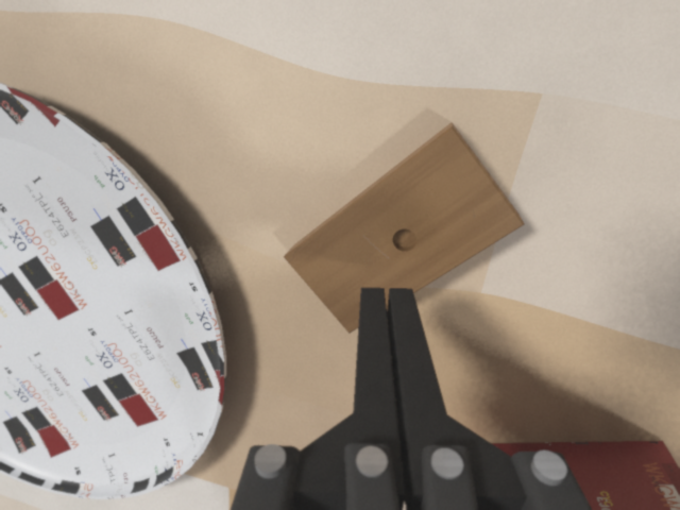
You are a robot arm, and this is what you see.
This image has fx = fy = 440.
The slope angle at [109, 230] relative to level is 0°.
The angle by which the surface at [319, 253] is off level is 0°.
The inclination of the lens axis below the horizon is 65°.
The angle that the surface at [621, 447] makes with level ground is 90°.
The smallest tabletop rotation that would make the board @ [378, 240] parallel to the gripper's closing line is 41°.
